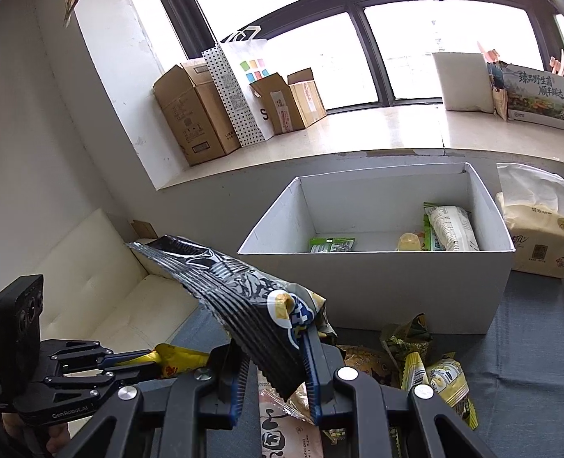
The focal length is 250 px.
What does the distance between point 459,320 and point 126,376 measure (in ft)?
1.085

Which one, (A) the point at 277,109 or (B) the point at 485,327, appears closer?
(B) the point at 485,327

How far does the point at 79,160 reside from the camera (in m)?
0.979

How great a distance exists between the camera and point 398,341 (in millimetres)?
190

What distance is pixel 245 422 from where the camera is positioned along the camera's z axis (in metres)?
0.215

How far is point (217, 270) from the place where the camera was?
0.350 ft

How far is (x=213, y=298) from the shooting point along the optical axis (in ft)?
0.280

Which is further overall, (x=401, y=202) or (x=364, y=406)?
(x=401, y=202)

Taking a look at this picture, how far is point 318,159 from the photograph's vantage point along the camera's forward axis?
19.06 inches

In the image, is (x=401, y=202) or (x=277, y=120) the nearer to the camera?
(x=401, y=202)

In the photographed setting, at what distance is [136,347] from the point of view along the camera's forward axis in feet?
2.420

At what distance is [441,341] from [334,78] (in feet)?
3.211

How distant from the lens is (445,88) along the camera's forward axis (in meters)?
0.526

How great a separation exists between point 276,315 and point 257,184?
54.0cm

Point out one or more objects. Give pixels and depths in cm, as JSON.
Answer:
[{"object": "box", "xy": [380, 289], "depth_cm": 22.7}, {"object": "black bag", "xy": [245, 302], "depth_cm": 8.9}]

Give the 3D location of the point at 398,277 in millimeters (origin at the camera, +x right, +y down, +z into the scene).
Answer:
(107, 41, 210)

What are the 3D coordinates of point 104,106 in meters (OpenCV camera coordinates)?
(-0.670, -0.504, 0.716)

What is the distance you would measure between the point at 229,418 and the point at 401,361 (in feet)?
0.610
